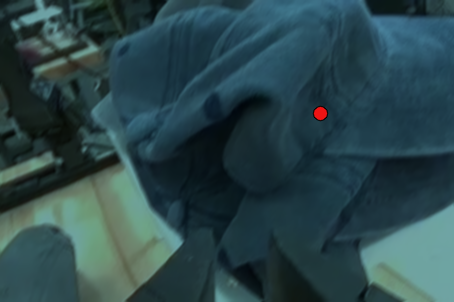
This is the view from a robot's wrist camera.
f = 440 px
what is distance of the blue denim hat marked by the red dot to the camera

170 mm.

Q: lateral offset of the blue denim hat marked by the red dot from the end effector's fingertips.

32 mm right.

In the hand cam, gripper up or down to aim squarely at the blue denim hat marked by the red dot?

Up.

